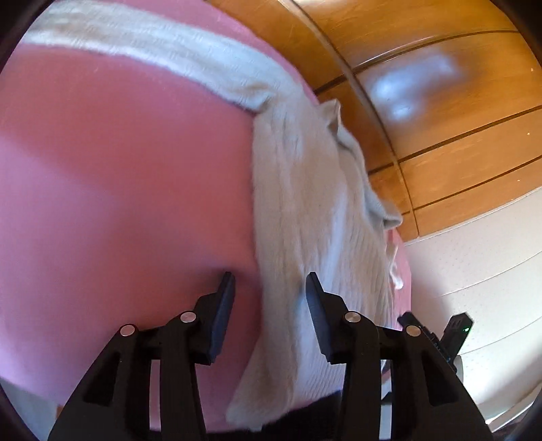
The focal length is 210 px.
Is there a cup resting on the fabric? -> No, there is no cup on the fabric.
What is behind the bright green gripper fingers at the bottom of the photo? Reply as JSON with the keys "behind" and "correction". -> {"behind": "fabric", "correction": "The gripper fingers are black, not bright green."}
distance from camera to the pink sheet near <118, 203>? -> 100 mm
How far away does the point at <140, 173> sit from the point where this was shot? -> 115 mm
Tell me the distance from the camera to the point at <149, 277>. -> 103 mm
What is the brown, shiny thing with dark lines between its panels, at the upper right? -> It looks like a piece of wooden furniture or wood paneling.
